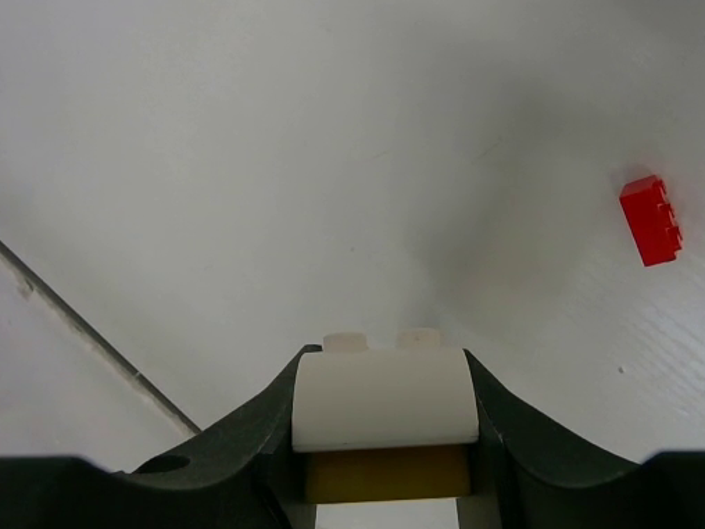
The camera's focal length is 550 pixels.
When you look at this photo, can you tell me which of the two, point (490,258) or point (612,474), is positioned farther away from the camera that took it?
point (490,258)
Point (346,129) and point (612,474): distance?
0.18 m
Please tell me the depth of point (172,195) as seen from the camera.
0.29 m
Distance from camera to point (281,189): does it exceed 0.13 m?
yep
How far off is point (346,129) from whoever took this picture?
0.22 m
